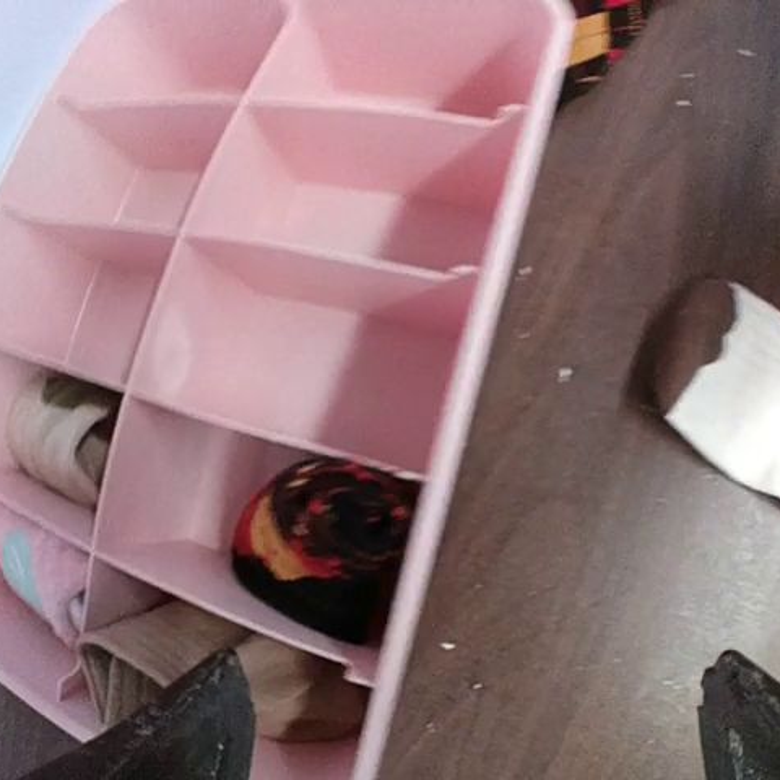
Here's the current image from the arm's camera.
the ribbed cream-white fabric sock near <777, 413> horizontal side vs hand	Right.
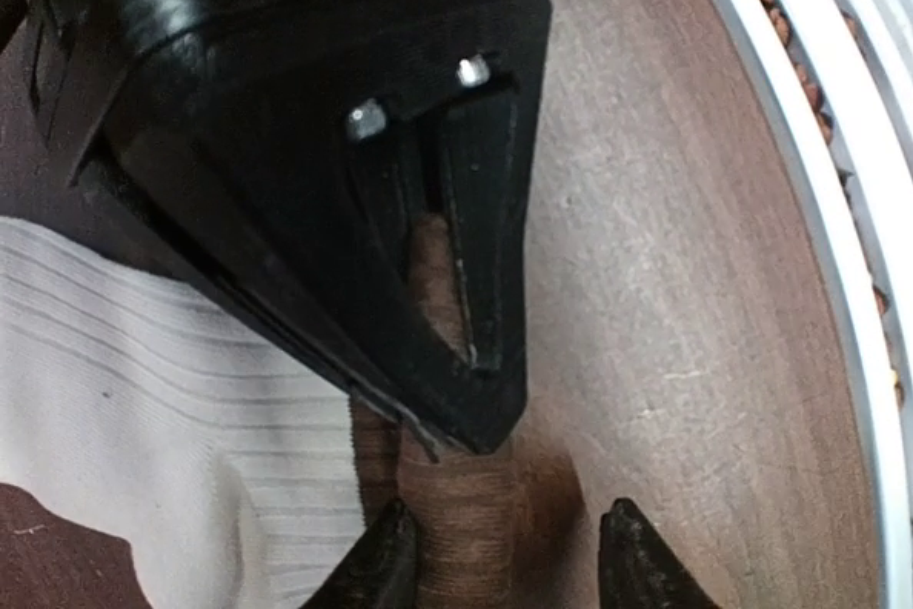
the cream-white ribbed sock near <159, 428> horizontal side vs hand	Left.
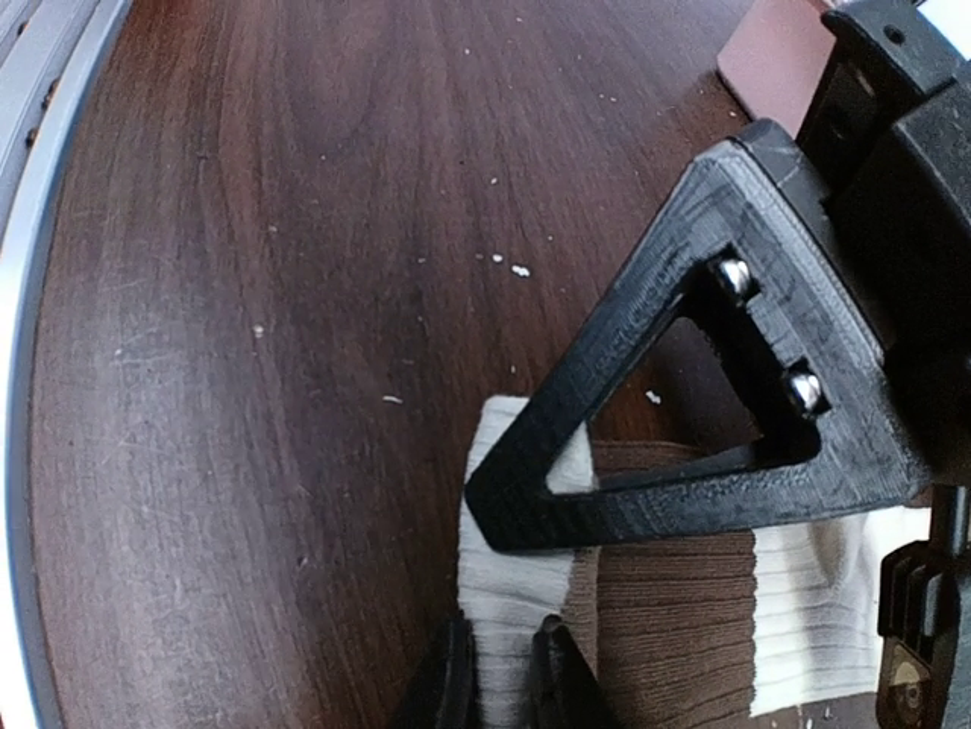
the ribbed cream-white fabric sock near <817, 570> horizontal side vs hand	Right.
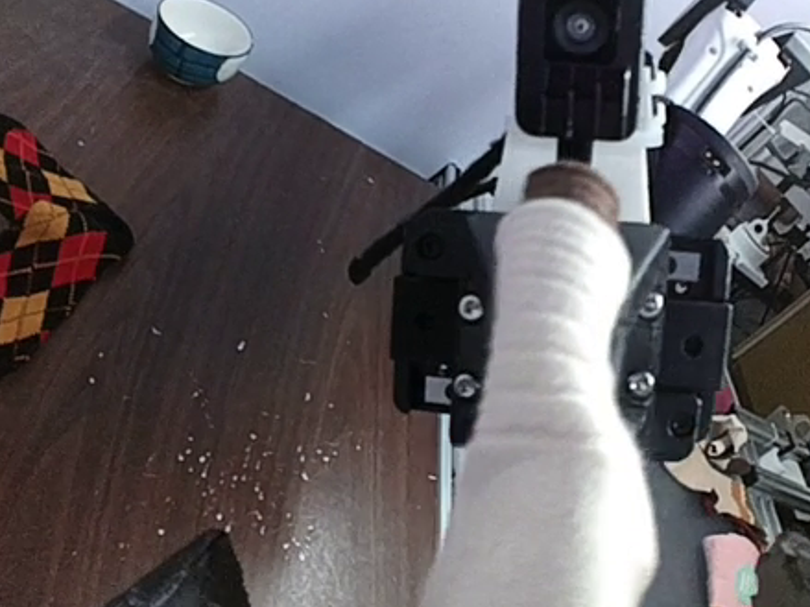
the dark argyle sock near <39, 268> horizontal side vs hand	Left.
